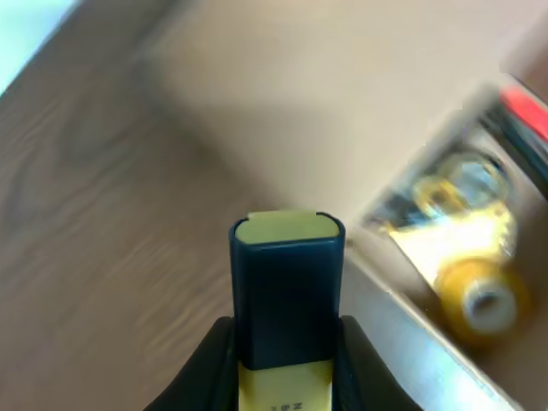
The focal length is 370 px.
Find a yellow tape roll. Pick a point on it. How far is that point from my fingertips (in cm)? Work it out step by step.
Where the fingertips would meet: pixel (278, 337), depth ≈ 9.5 cm
Yellow tape roll: pixel (481, 290), depth ≈ 25.9 cm
Ahead = object depth - fingertip depth = 25.9 - 9.5 = 16.4 cm
Right of the fingertips ≈ 14.1 cm
Down from the fingertips ≈ 2.6 cm
Total distance = √(ahead² + right² + down²) = √(16.4² + 14.1² + 2.6²) = 21.8 cm
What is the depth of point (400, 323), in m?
0.290
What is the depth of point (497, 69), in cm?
29.0
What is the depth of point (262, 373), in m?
0.082
